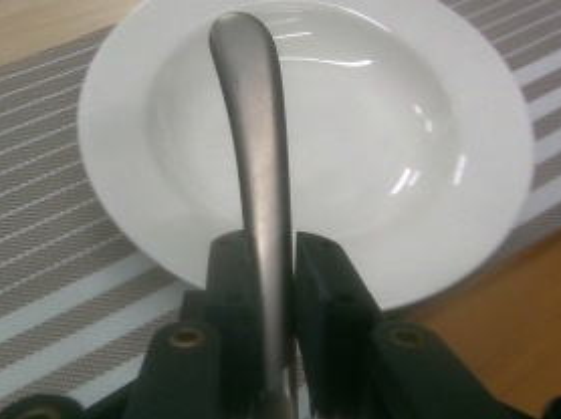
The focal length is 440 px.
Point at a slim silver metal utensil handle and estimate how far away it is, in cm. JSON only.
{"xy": [241, 37], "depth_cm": 10.7}
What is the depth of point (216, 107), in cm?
23.5
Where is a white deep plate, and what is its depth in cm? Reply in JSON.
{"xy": [410, 135], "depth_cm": 22.6}
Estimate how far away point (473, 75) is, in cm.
21.8
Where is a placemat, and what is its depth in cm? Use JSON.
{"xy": [29, 301], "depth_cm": 19.7}
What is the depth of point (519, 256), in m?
0.202
